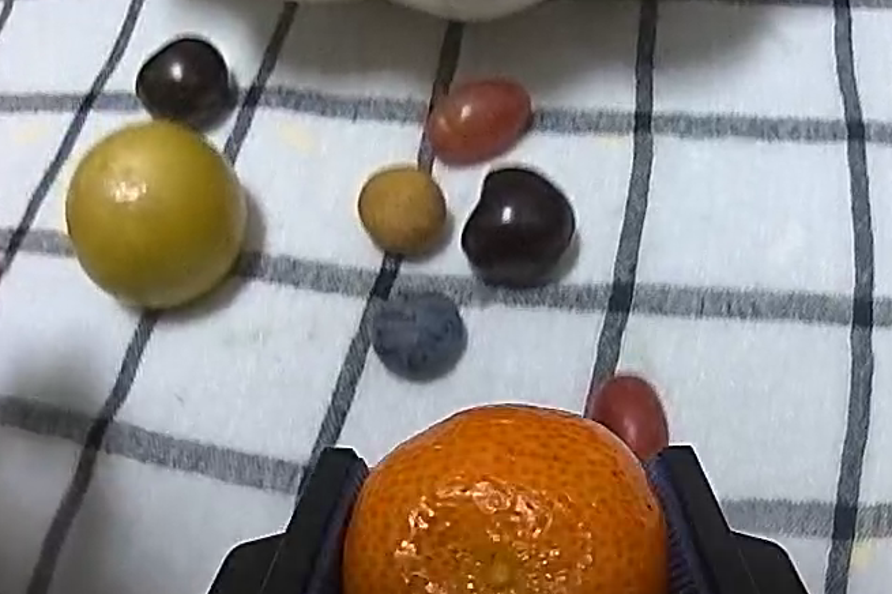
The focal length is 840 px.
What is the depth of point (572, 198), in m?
0.223
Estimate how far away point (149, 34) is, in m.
0.265
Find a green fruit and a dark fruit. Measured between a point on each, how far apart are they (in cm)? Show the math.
Green fruit: at (150, 207), depth ≈ 18.9 cm
Dark fruit: at (520, 225), depth ≈ 20.0 cm
Offset in the image plane ≈ 8.9 cm
Depth offset = 20.0 − 18.9 = 1.1 cm
Distance = √(offset in the image plane² + depth offset²) = √(8.9² + 1.1²) = 9.0 cm
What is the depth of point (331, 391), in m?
0.202
